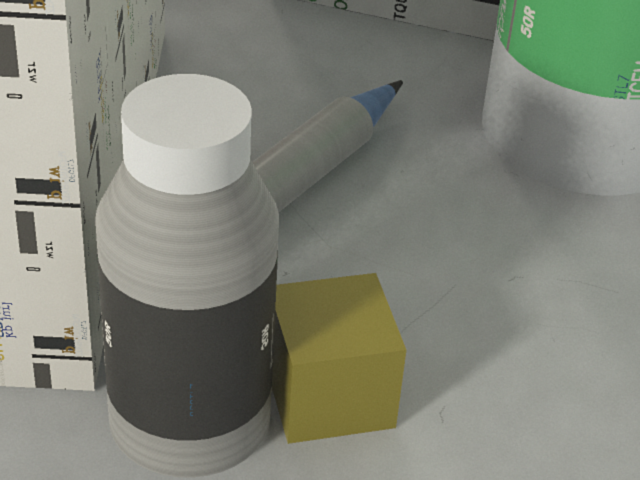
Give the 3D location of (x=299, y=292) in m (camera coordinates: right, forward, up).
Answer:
(-0.006, 0.381, -0.015)

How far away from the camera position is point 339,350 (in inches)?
14.36

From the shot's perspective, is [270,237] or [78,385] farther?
[78,385]

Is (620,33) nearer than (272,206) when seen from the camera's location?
No

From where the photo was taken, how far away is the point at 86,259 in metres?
0.361

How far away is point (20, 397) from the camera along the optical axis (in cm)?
38.8

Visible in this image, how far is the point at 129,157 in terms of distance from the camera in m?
0.317

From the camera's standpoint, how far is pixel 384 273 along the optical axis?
1.429ft

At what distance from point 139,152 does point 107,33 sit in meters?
0.077

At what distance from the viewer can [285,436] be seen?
38.2cm

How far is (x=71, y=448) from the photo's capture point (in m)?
0.375

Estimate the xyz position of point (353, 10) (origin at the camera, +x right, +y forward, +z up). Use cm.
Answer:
(1.3, 55.3, 9.2)

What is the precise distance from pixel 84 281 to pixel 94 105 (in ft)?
0.152

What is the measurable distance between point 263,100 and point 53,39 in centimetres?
19.4

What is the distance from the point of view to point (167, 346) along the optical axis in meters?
0.337

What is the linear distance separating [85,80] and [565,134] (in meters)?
0.183

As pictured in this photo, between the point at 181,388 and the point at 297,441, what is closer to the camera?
the point at 181,388
